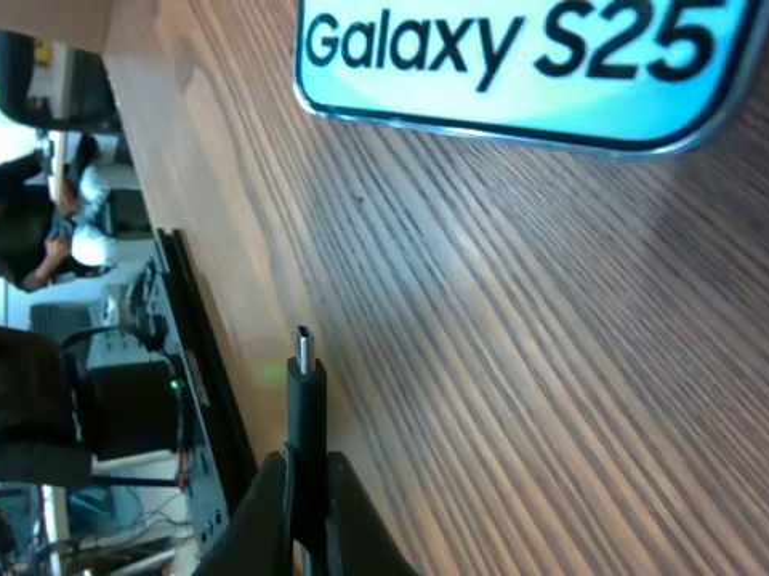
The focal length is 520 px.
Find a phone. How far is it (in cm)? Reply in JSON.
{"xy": [524, 66], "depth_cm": 6.6}
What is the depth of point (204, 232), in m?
0.387
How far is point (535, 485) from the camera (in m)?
0.157
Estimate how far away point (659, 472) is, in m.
0.128
